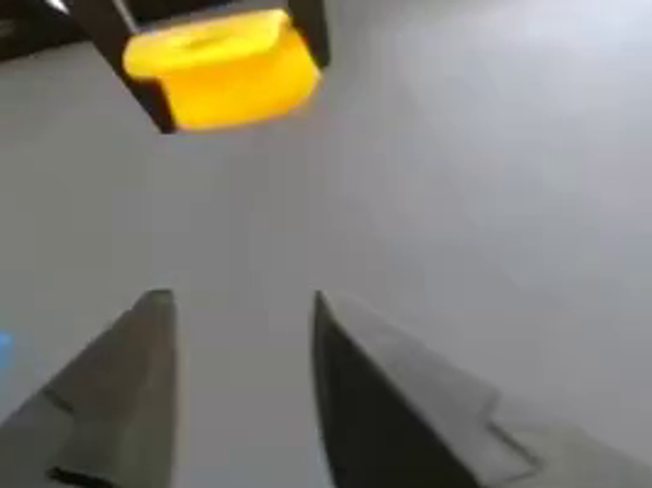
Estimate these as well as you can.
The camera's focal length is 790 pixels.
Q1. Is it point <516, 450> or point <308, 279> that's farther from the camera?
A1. point <308, 279>

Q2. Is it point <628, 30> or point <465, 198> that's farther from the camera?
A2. point <628, 30>

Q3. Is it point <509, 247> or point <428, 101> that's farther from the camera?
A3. point <428, 101>

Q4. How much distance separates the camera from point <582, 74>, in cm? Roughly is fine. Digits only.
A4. 44

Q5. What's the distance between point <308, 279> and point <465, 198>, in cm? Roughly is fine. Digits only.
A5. 8

